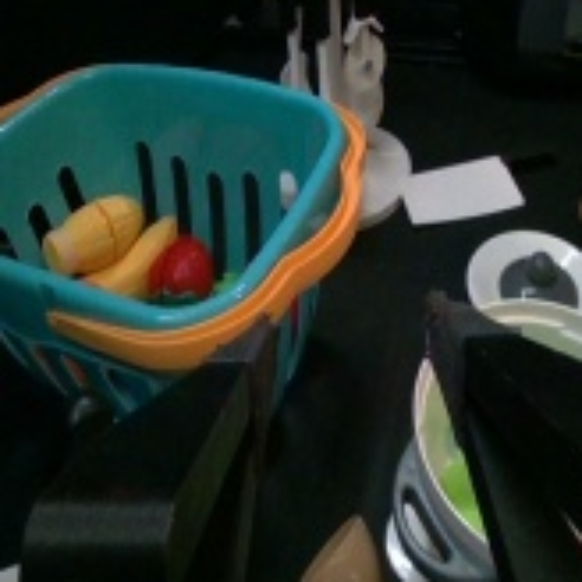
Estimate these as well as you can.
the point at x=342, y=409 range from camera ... 0.358 m
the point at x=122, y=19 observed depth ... 0.567 m
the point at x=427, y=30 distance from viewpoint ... 0.649 m
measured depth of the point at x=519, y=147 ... 0.491 m
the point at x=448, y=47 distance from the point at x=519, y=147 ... 0.169 m
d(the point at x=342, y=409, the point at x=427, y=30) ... 0.435 m
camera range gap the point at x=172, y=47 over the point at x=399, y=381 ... 0.274 m
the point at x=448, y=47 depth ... 0.615 m
